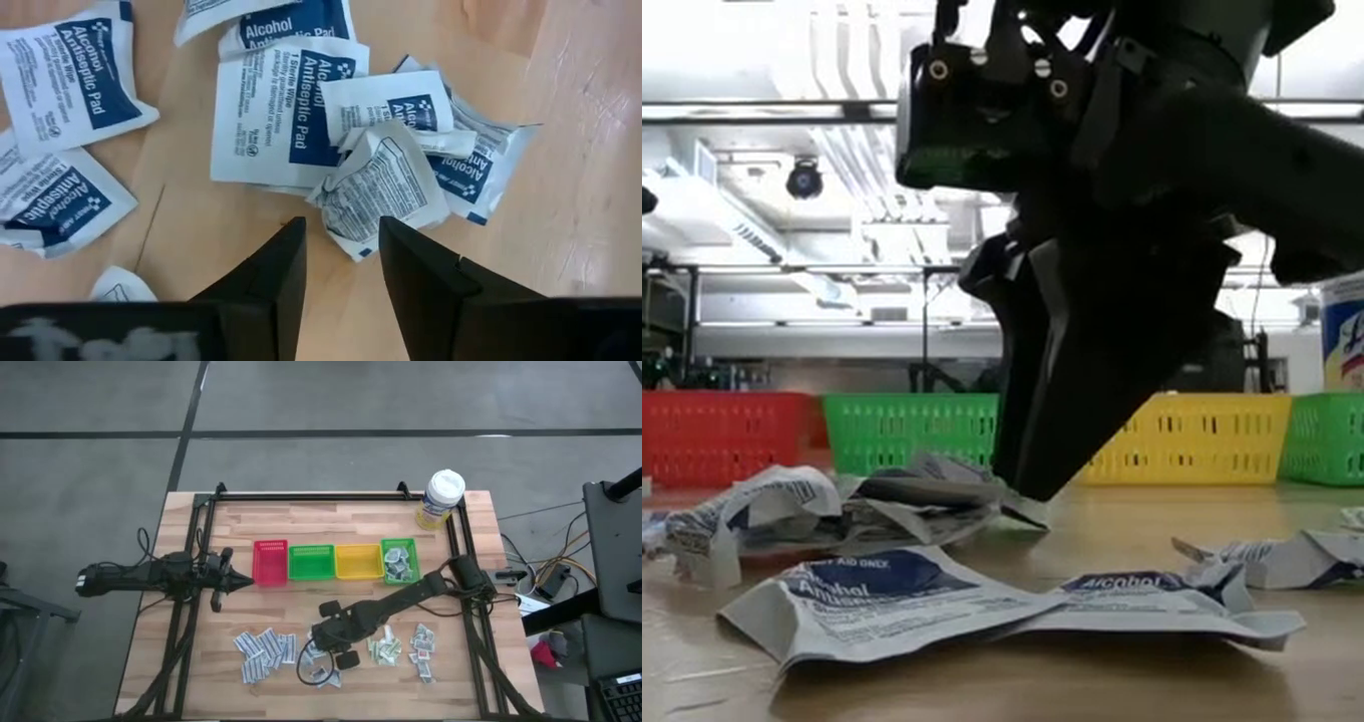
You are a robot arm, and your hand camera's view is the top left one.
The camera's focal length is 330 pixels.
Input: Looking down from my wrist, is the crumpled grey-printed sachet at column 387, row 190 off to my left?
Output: no
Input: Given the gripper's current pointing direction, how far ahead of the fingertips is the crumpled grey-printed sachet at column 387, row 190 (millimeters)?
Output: 7
